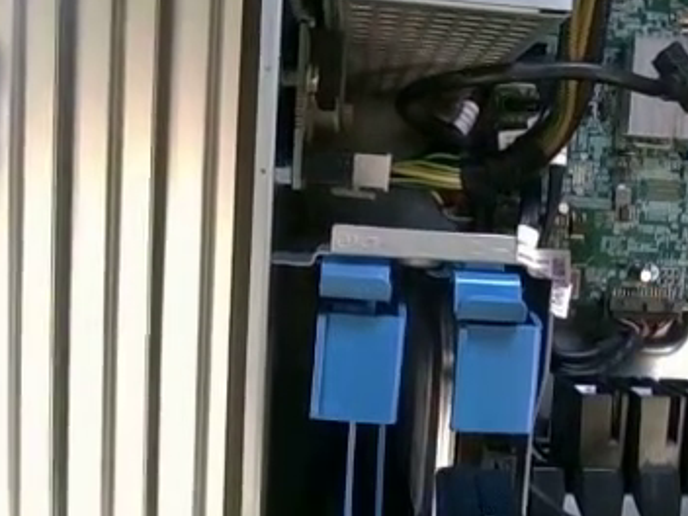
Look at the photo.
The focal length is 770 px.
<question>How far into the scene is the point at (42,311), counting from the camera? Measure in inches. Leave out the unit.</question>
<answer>13.6</answer>
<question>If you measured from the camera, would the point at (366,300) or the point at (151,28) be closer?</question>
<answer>point at (366,300)</answer>
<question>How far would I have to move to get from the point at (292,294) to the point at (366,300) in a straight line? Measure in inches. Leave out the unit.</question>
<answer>0.7</answer>
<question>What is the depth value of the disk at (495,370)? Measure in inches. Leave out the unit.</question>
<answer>7.3</answer>
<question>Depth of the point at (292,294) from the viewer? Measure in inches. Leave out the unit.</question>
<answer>7.4</answer>
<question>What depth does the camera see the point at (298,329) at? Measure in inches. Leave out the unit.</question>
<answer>7.5</answer>
